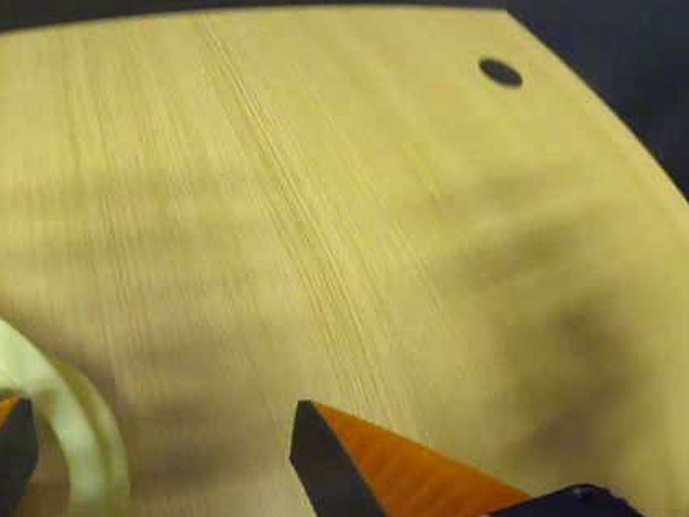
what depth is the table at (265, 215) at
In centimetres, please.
37.7 cm.
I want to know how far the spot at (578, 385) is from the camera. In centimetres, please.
38.2 cm.
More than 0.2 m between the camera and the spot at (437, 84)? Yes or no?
Yes.
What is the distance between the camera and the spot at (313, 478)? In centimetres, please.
14.5 cm.
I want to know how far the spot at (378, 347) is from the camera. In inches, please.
13.4 in.
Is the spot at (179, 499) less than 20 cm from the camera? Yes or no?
No.
